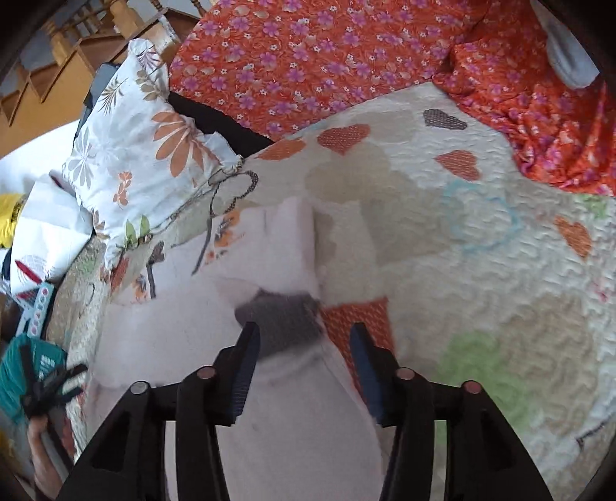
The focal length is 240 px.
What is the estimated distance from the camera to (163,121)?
324mm

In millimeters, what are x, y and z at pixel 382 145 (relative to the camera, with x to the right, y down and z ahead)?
(107, -165, 286)

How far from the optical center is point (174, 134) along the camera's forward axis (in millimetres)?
344

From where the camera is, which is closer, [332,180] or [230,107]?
[332,180]

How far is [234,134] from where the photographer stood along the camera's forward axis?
16.90 inches

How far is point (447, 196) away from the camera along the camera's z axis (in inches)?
8.43

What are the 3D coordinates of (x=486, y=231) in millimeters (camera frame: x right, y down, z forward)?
(174, -33, 177)

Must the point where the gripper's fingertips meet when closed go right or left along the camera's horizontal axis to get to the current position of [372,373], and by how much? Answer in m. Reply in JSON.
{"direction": "right", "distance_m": 0.024}

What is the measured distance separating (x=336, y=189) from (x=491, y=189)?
0.189 m

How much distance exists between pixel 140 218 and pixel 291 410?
1.554 ft

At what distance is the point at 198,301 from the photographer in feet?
0.843

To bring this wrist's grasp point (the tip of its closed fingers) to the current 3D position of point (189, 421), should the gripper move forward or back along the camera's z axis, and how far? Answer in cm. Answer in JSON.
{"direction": "back", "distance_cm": 7.7}

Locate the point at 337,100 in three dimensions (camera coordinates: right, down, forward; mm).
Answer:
(68, -340, 402)

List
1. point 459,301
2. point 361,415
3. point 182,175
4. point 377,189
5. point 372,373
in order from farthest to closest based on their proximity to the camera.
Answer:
1. point 182,175
2. point 377,189
3. point 459,301
4. point 361,415
5. point 372,373

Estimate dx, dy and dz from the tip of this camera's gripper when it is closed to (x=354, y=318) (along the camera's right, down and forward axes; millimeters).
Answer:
(40, 7, 62)

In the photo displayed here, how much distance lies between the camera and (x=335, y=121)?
14.76 inches

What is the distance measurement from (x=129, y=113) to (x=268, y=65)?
285mm

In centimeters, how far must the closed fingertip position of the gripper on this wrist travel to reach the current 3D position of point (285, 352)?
6.5

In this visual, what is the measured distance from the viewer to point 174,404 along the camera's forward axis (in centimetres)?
6.3

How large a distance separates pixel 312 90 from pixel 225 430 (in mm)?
546

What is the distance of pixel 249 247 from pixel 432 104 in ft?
1.305

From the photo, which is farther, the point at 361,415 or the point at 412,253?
the point at 412,253

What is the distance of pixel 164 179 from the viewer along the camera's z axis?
0.379 meters

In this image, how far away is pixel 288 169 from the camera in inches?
13.24

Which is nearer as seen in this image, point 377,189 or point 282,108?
point 377,189

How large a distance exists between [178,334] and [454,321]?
11.29 inches

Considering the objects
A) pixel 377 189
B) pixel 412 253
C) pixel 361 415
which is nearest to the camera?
pixel 361 415
